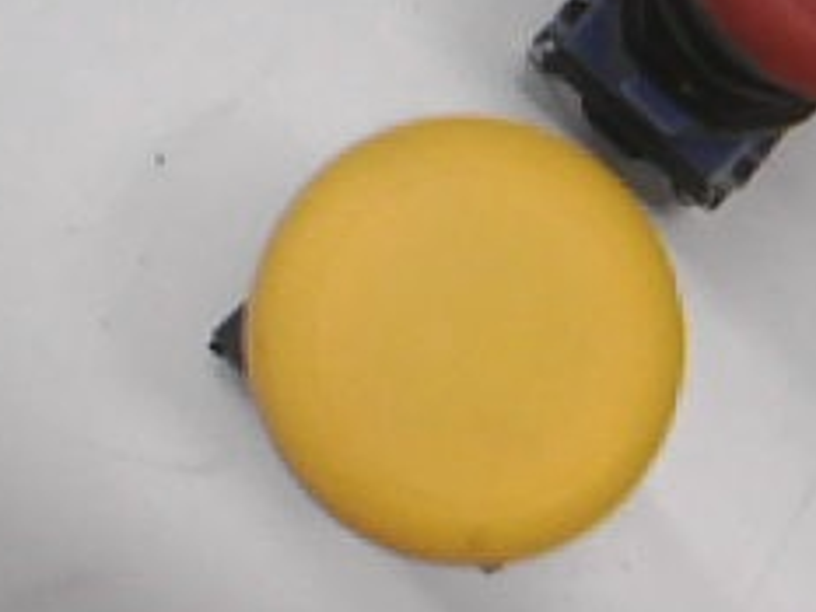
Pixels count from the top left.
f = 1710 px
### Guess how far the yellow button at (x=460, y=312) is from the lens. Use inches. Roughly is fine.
6

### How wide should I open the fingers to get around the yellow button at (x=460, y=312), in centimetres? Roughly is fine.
4

